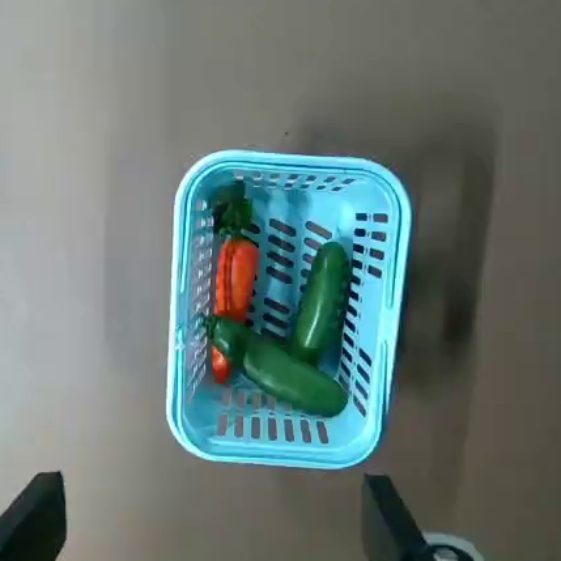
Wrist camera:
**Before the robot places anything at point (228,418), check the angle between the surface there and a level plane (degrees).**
Roughly 86°.

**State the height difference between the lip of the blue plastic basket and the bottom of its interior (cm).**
Roughly 15.8 centimetres.

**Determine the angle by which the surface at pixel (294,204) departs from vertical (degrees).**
Roughly 86°.

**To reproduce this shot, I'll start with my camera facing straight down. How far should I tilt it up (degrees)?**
Roughly 9°.

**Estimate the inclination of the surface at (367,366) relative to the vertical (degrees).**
Roughly 4°.

